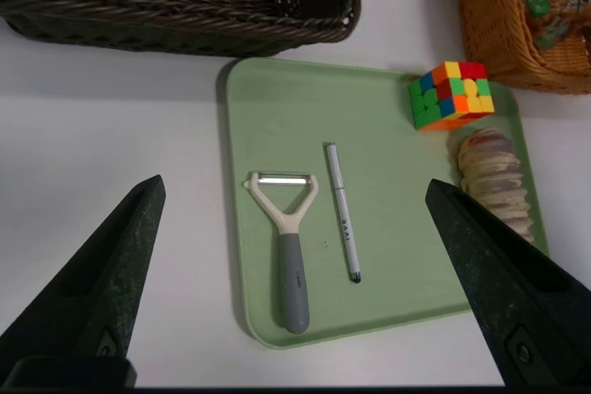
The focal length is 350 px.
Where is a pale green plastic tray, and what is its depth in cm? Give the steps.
Location: (302, 104)
Edge pixels: (374, 69), (400, 325)
Size in the image = sqrt((400 - 374)**2 + (325 - 69)**2) = 257 px
Physical size ~ 27.1 cm
Depth = focal length * physical size / size in the image = 350 * 27.1 / 257 = 36.9 cm
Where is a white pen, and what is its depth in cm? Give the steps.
Location: (339, 187)
Edge pixels: (330, 142), (357, 282)
Size in the image = sqrt((357 - 330)**2 + (282 - 142)**2) = 143 px
Physical size ~ 14.0 cm
Depth = focal length * physical size / size in the image = 350 * 14.0 / 143 = 34.3 cm
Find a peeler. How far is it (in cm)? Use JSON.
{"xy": [293, 279], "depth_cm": 30.1}
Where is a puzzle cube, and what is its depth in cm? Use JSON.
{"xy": [451, 93], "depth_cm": 35.4}
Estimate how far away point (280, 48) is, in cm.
32.8
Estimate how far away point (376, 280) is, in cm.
34.8
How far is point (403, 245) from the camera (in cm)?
36.6
